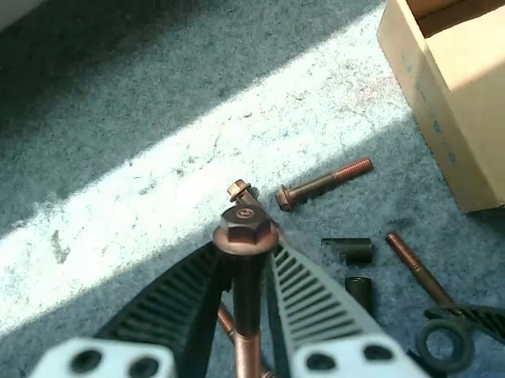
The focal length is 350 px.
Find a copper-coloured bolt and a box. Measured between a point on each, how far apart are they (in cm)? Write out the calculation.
Copper-coloured bolt: at (288, 197), depth ≈ 25.6 cm
Box: at (443, 46), depth ≈ 27.0 cm
Gap in the image plane ≈ 16.4 cm
Depth gap = 27.0 - 25.6 = 1.4 cm
Straight-line distance = √(gap in the image plane² + depth gap²) = √(16.4² + 1.4²) = 16.5 cm
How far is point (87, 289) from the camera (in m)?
0.283
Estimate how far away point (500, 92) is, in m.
0.259
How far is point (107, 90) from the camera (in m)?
0.311
